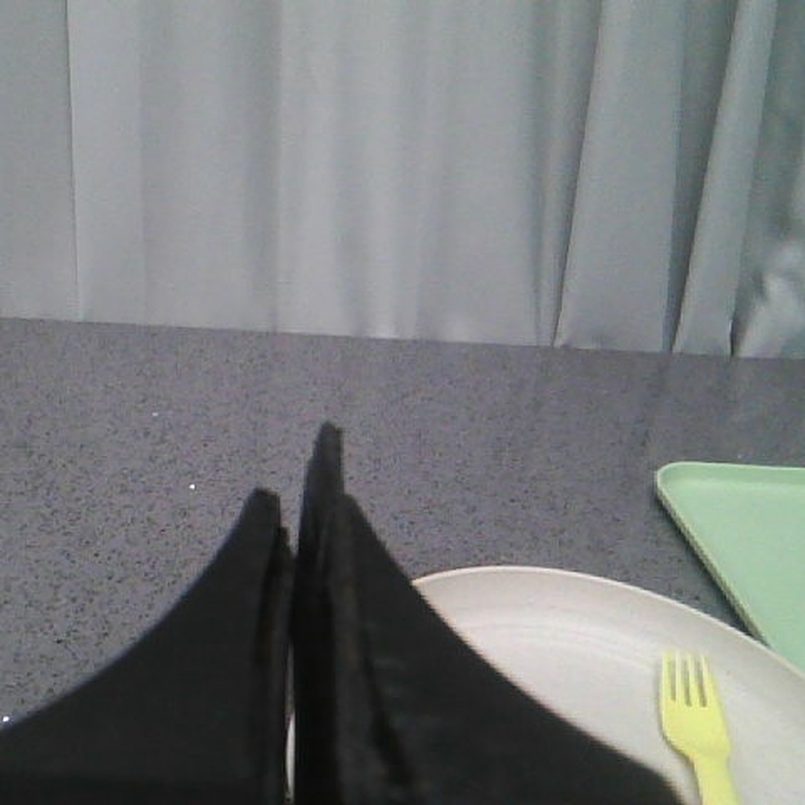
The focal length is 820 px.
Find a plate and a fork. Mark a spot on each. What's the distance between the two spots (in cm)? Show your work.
Plate: pixel (579, 638), depth ≈ 38.3 cm
Fork: pixel (690, 708), depth ≈ 35.0 cm
Offset in the image plane ≈ 4.0 cm
Depth offset = 38.3 − 35.0 = 3.3 cm
Straight-line distance = √(offset in the image plane² + depth offset²) = √(4.0² + 3.3²) = 5.2 cm
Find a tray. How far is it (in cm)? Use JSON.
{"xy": [765, 527], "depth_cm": 49.1}
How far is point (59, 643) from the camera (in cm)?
37.9
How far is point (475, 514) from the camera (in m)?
0.49
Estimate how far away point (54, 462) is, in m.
0.53
